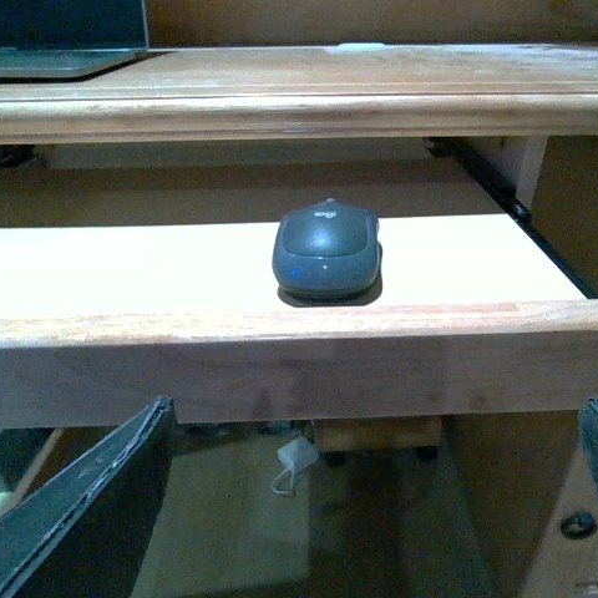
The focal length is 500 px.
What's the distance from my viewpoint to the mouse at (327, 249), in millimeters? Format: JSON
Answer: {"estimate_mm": 252}
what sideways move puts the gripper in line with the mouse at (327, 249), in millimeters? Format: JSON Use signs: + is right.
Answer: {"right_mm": -12}
